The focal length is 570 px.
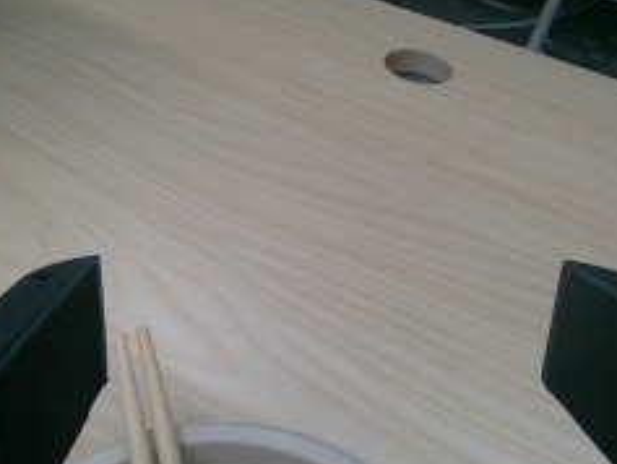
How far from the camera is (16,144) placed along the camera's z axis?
0.30 metres

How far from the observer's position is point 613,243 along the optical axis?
303 millimetres

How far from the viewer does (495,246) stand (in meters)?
0.29

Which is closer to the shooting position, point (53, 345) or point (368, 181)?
point (53, 345)

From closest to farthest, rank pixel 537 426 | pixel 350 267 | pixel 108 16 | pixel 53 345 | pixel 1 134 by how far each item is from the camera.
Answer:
pixel 53 345, pixel 537 426, pixel 350 267, pixel 1 134, pixel 108 16

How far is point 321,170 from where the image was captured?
1.032 feet

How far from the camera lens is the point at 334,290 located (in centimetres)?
25.5

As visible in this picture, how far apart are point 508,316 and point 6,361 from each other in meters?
0.23

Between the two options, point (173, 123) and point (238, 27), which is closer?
point (173, 123)

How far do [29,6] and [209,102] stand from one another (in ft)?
0.59

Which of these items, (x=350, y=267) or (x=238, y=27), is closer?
(x=350, y=267)

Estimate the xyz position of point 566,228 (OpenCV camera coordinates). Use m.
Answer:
(0.135, -0.002, 0.307)

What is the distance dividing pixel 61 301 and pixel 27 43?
35.9 cm

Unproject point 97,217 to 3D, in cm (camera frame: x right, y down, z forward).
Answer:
(-10.2, -0.7, 26.7)

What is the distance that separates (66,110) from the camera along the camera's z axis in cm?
32.5

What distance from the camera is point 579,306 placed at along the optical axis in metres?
0.10

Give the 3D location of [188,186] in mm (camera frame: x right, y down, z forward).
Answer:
(-63, -24, 292)

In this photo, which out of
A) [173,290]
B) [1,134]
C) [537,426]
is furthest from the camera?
[1,134]

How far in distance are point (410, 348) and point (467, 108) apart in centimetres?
20.2

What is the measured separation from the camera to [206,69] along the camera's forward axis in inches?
14.81

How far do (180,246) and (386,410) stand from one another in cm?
11.7

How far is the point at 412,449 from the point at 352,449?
22 mm

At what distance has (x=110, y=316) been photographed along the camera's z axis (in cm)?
23.0
